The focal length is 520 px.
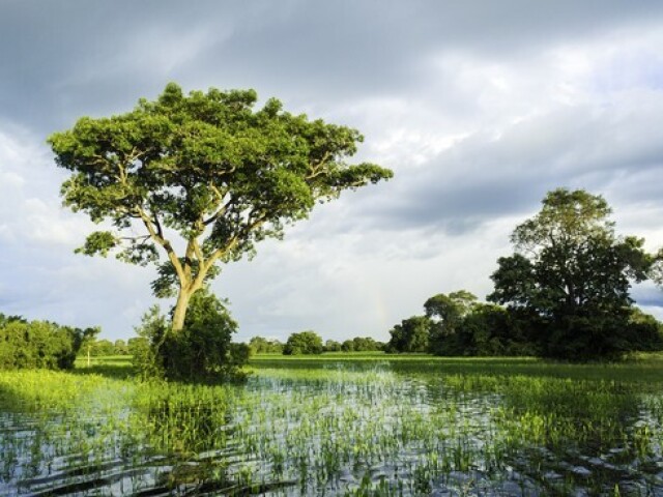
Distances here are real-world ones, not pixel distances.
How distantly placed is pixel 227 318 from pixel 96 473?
23.7 metres

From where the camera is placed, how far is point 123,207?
33719mm

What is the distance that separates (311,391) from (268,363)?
3522 cm

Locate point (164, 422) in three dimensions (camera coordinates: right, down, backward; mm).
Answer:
(-4761, 4967, -14734)

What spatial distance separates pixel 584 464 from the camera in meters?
9.48

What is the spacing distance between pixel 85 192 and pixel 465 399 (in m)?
25.2

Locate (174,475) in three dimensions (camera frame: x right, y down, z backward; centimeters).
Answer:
(-276, 399, -909)

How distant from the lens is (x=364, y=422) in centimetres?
1430

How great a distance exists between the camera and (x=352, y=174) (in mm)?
37406

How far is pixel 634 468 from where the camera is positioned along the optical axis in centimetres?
920

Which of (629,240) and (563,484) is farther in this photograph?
(629,240)

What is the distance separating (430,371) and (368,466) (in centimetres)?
2832

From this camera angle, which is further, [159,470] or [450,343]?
[450,343]

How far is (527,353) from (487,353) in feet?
21.2

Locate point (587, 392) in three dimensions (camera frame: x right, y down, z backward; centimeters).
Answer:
(986, 556, -1991)

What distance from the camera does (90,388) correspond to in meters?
24.7

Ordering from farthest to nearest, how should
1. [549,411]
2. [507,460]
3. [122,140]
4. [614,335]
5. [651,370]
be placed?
[614,335]
[651,370]
[122,140]
[549,411]
[507,460]

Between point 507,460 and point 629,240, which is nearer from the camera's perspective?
point 507,460

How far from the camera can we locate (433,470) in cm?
909

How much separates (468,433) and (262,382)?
61.1 feet

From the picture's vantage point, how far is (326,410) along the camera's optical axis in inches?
672

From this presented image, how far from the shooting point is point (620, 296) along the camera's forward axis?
53.2 metres

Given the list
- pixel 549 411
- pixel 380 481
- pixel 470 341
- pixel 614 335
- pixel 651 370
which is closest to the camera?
pixel 380 481
